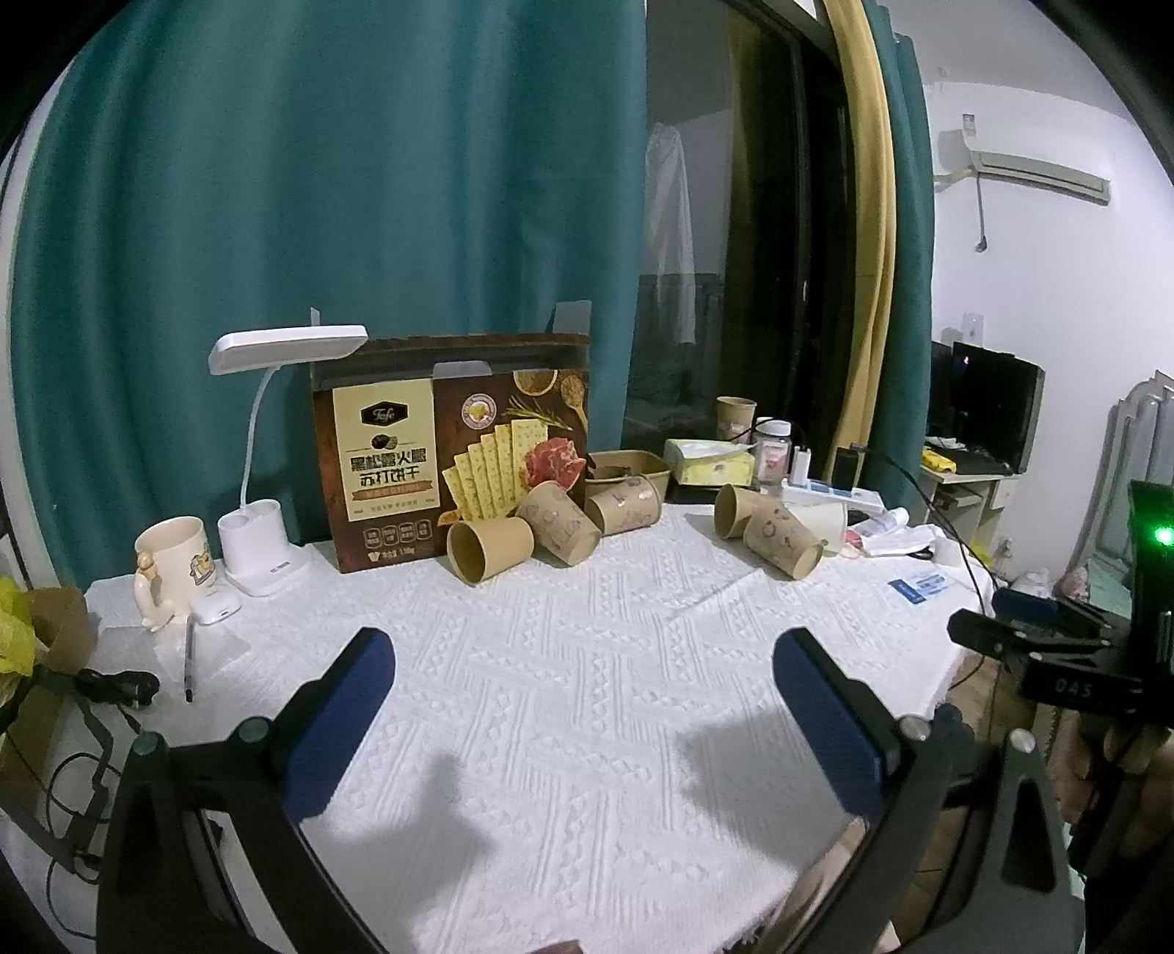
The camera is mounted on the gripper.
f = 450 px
Q: Judging by the image, how wide do you think the plain cup near (x=483, y=548) is (centimetres)?
A: 6.0 cm
Q: The cartoon-printed brown cup near (x=560, y=528) less wide than 3 cm?
A: Nope
Q: i need the depth for the white desk lamp near (x=263, y=561)
In centimetres, please.
A: 43.4 cm
